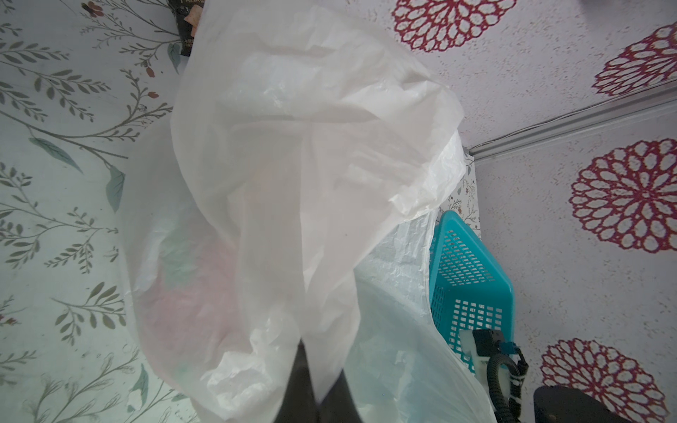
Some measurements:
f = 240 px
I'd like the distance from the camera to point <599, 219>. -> Its depth is about 0.521 metres.
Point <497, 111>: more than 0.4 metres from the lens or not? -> yep
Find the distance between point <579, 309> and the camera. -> Estimated at 0.523 metres.
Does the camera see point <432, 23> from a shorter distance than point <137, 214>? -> nope
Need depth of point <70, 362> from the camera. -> 0.191 metres.
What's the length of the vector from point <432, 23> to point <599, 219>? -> ~0.550 metres
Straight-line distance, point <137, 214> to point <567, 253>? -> approx 0.820 metres
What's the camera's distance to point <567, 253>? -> 0.552 metres.
